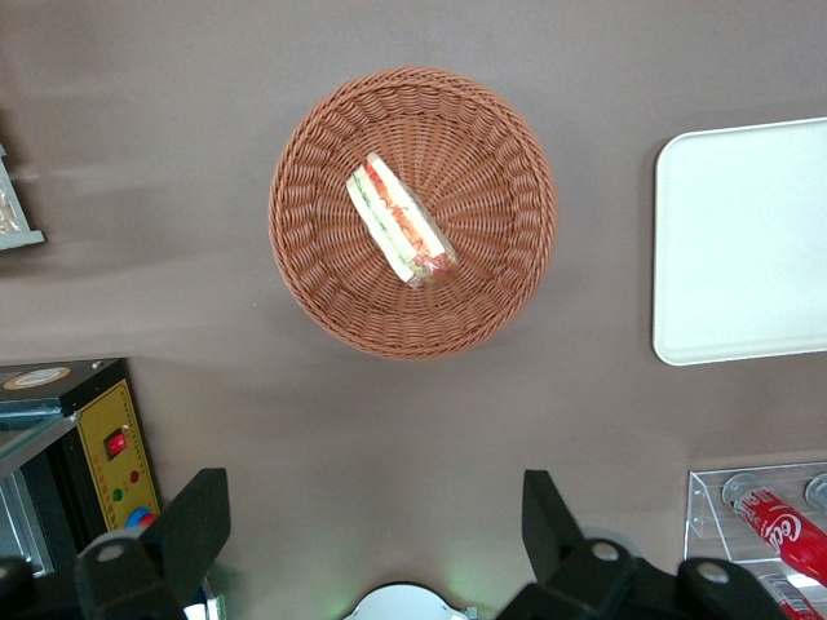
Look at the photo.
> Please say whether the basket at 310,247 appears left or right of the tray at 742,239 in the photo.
left
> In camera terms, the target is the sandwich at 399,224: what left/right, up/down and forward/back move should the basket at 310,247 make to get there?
10.1 centimeters to the right, 1.0 centimeters up, 8.3 centimeters back
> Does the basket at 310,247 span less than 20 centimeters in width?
no
